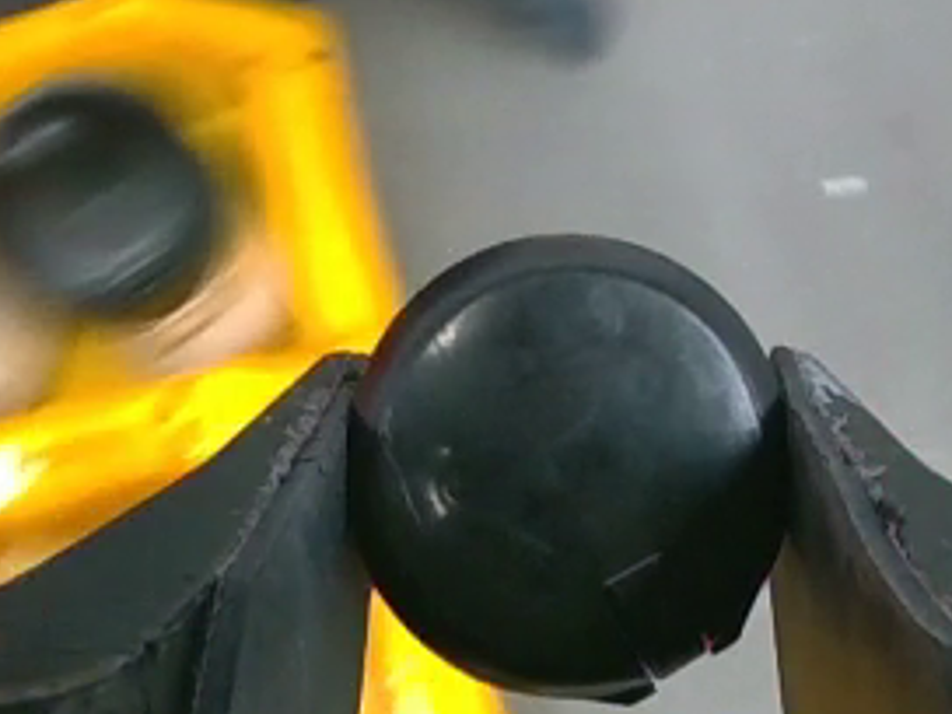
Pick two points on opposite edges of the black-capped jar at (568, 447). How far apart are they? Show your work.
True size ≈ 4.2 cm
Endpoints: (568, 236), (568, 698)
Size in pixels = 698 - 236 = 462 px
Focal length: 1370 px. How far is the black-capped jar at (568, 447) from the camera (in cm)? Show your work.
Depth = focal length × true size / size in pixels = 1370 × 4.2 / 462 = 12.5 cm
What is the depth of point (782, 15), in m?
0.462
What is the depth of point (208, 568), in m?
0.088
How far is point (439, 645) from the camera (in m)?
0.127
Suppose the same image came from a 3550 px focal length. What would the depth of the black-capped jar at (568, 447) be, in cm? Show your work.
Depth = focal length × true size / size in pixels = 3550 × 4.2 / 462 = 32.3 cm
